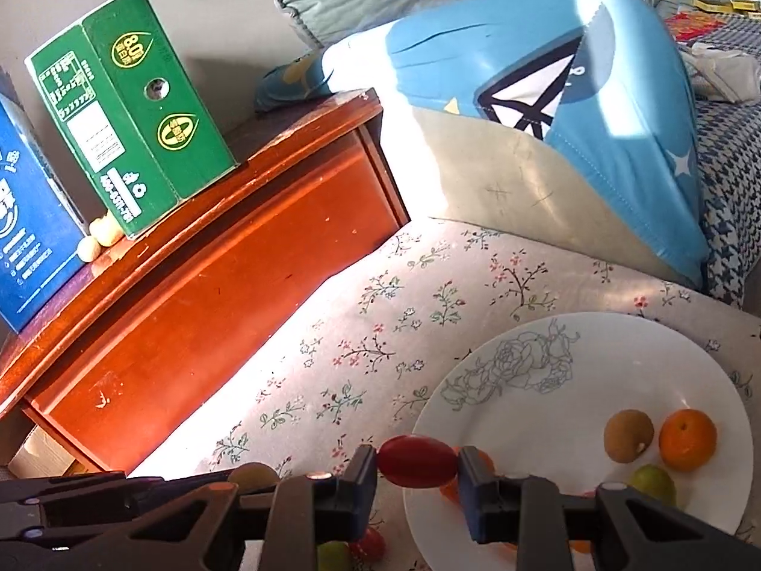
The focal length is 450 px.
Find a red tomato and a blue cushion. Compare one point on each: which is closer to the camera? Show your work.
Red tomato: at (416, 461), depth ≈ 13.6 cm
Blue cushion: at (542, 97), depth ≈ 26.5 cm
Comparison: 13.6 < 26.5
Closer to the camera: red tomato
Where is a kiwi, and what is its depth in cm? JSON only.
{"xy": [629, 434], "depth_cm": 21.2}
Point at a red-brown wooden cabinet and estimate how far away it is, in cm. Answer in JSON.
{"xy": [211, 283], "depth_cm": 38.8}
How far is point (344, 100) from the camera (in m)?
0.40
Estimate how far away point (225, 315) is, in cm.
40.9
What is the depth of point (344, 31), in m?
0.53
